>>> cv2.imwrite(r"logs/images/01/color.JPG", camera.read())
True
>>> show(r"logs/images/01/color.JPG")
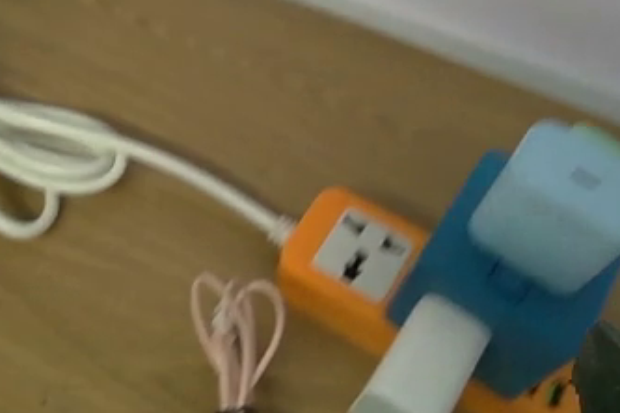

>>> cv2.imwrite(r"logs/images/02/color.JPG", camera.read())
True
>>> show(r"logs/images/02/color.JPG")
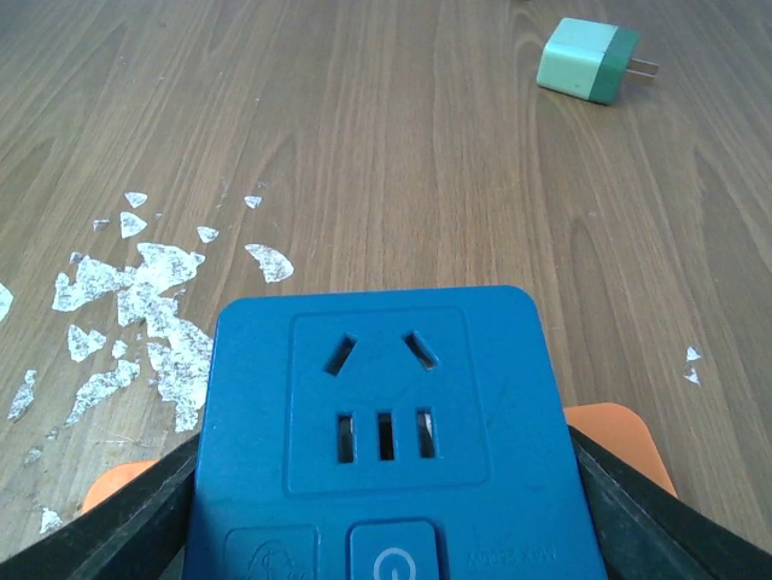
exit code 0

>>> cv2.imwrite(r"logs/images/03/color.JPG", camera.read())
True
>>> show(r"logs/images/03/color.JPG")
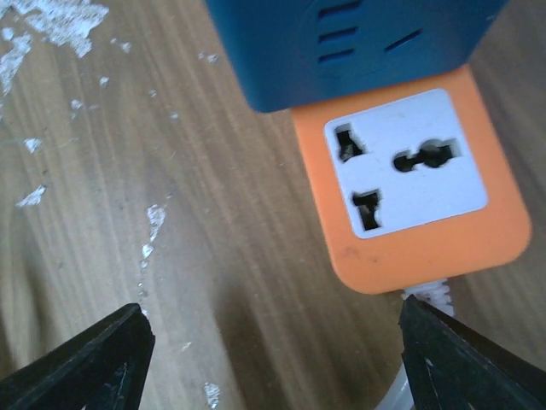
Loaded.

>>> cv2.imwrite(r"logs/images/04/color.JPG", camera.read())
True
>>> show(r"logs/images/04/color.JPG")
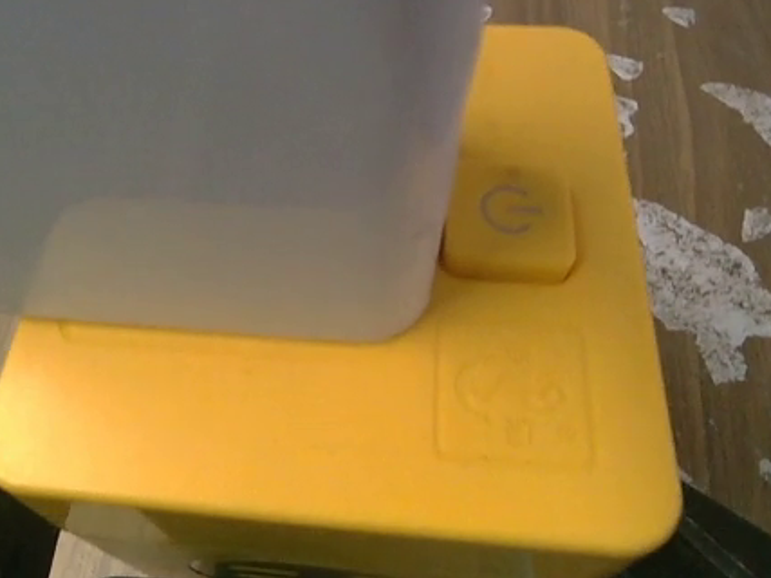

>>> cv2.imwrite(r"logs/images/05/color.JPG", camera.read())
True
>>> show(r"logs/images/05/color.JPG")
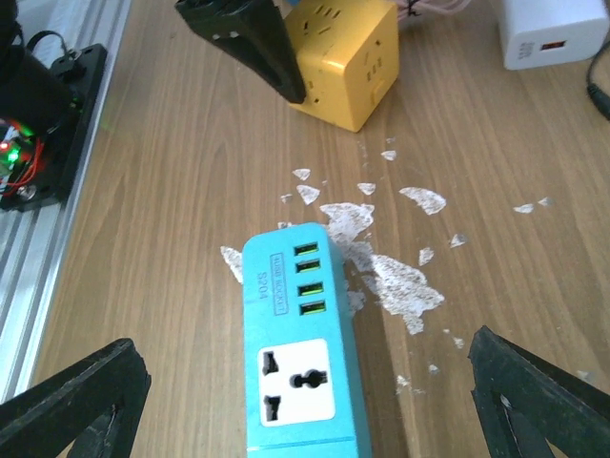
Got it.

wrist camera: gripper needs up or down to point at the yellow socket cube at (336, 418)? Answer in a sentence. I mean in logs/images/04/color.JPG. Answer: Judging by the wrist camera, the tool tip reaches alignment with the yellow socket cube at (336, 418) by moving up.
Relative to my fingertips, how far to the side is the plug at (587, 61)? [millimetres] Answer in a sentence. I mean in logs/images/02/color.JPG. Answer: Compared with the fingertips, the plug at (587, 61) sits off to the side by 107 millimeters right.
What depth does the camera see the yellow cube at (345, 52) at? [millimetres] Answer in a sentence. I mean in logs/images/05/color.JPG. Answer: The yellow cube at (345, 52) lies at roughly 207 millimeters from the camera.
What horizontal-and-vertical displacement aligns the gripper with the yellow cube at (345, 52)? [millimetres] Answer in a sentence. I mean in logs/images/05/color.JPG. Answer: The end effector points straight at the yellow cube at (345, 52) after shifting 21 millimeters right and 69 millimeters up.
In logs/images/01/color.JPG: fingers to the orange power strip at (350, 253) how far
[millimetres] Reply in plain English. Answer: Distance from the fingertips to the orange power strip at (350, 253): 225 millimeters.
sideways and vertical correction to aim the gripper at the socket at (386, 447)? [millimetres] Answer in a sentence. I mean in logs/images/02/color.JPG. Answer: To face the socket at (386, 447) head-on, the hand should translate 1 millimeter left and 17 millimeters up.
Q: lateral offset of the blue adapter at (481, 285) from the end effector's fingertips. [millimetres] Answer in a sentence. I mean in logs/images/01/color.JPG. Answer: Compared with the fingertips, the blue adapter at (481, 285) sits off to the side by 83 millimeters right.
